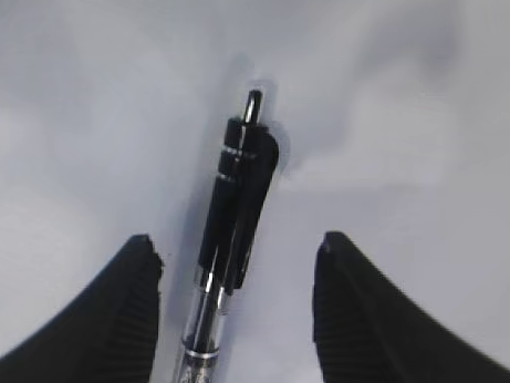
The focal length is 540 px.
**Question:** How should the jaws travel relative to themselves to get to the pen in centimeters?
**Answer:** Left: 0.1 cm, down: 2.3 cm, forward: 2.7 cm

